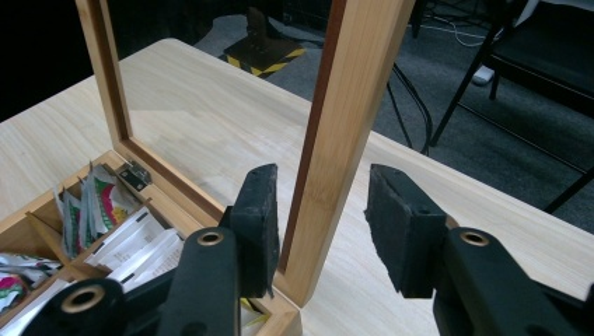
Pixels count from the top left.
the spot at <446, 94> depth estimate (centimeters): 136.8
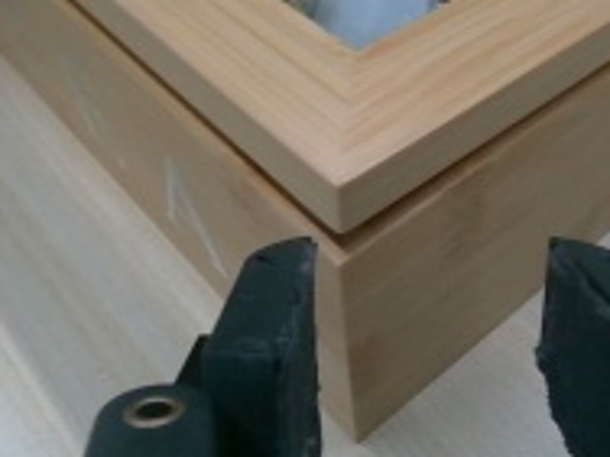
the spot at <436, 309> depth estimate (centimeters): 15.4
